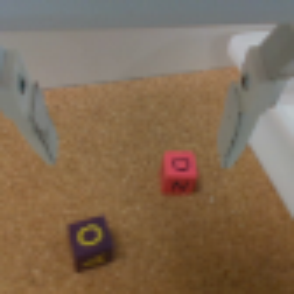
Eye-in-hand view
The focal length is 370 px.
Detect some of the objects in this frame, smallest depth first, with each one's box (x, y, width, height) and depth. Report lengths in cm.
- purple letter cube: [70, 217, 42, 56], 34.4 cm
- red letter cube: [161, 150, 39, 46], 40.2 cm

